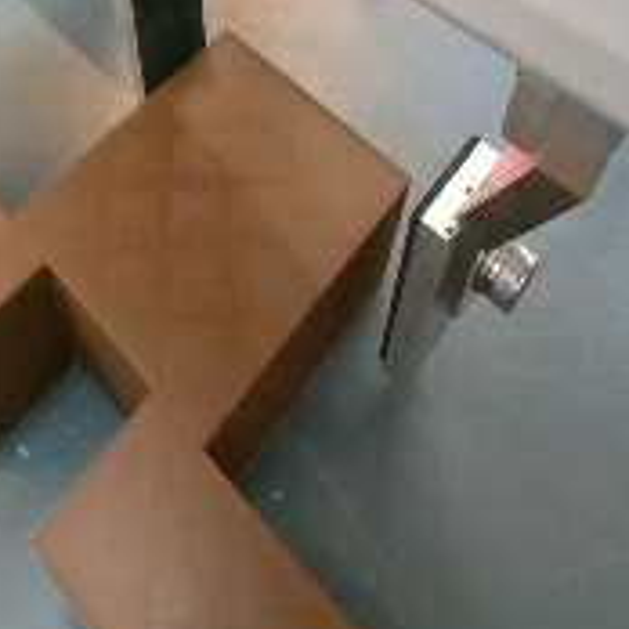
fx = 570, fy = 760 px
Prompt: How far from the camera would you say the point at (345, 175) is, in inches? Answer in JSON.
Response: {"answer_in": 5.3}

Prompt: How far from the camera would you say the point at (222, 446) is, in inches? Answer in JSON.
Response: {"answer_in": 4.4}

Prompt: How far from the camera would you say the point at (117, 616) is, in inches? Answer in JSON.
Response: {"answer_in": 3.6}

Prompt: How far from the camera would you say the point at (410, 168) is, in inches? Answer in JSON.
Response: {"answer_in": 7.1}

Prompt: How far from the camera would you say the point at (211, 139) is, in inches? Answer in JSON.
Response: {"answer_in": 5.8}

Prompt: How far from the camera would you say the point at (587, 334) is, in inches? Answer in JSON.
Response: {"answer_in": 6.4}

